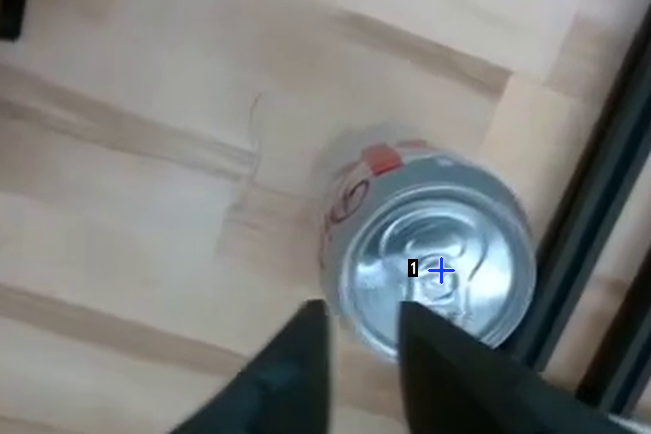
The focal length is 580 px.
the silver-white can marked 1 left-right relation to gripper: right
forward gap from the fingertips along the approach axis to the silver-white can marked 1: 51 mm
